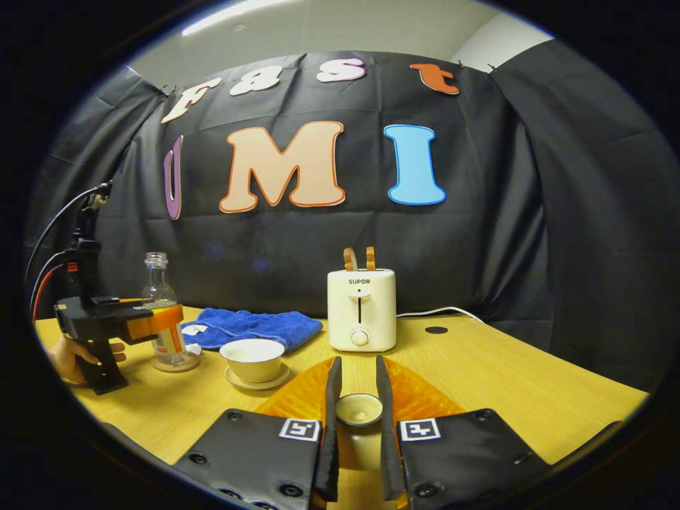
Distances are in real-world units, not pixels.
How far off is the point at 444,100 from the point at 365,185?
52.7cm

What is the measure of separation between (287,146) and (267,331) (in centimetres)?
57.2

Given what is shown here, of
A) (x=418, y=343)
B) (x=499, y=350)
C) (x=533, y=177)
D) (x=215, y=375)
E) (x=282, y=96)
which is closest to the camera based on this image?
(x=215, y=375)

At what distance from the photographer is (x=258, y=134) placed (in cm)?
60.0

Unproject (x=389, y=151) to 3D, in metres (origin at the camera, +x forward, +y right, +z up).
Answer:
(0.598, 0.141, 0.353)

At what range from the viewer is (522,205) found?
0.505m

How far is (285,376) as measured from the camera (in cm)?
26.6

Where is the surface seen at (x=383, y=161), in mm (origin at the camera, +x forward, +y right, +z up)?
(600, 121, 310)

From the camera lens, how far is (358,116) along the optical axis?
0.602m

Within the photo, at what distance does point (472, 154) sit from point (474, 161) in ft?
0.093

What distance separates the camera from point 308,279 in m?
0.630

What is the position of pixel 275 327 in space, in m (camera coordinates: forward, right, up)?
(0.429, -0.135, -0.166)

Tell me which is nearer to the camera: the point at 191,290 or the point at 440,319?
the point at 440,319

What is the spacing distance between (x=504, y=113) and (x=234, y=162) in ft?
3.199

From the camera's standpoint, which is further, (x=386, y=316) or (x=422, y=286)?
(x=422, y=286)

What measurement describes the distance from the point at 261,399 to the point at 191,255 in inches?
24.08

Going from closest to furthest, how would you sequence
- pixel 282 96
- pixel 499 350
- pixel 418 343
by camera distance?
pixel 499 350 → pixel 418 343 → pixel 282 96

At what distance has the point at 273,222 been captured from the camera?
24.25 inches

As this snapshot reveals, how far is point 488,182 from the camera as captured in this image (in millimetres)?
547

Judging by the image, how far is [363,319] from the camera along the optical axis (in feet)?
1.236

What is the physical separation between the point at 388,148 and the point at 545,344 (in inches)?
33.36

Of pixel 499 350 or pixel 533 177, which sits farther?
pixel 533 177

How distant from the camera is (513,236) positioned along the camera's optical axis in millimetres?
522
